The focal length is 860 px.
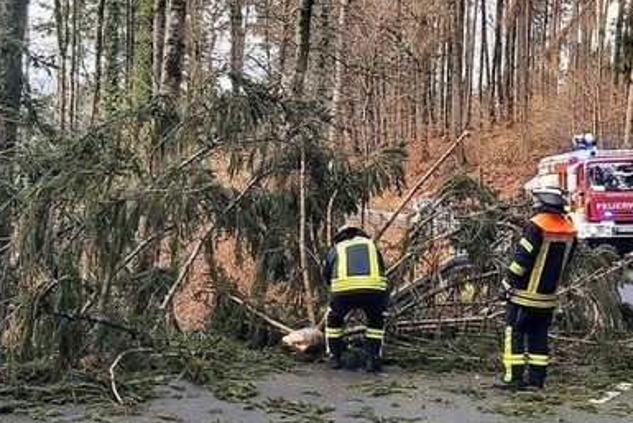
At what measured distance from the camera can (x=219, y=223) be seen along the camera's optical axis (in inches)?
359

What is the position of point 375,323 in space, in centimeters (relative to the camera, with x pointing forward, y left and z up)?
(819, -57, -107)

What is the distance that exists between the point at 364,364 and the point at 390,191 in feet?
10.3

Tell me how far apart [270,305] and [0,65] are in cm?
353

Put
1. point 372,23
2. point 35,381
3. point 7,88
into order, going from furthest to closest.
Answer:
point 372,23 > point 7,88 > point 35,381

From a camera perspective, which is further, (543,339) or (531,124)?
(531,124)

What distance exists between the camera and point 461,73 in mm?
34192

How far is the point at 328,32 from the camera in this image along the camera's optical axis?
19.7 meters

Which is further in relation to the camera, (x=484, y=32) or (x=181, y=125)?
(x=484, y=32)

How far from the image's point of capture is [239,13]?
2263 cm

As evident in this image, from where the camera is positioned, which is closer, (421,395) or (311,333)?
(421,395)

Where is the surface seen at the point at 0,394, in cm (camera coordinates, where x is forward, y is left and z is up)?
(652, 237, -138)

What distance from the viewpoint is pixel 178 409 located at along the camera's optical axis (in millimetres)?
6517

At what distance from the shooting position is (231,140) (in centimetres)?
929

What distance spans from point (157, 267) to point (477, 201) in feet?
11.6

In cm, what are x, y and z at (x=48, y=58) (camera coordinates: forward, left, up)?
(891, 269, 153)

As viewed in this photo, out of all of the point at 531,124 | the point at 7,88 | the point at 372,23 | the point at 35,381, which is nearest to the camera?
the point at 35,381

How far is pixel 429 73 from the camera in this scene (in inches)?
1428

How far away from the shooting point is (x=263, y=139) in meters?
9.44

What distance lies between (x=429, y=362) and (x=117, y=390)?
316 centimetres

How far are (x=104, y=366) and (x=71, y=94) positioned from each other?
68.7 feet

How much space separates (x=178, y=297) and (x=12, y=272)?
221cm

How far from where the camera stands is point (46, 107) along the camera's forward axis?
9.02 meters
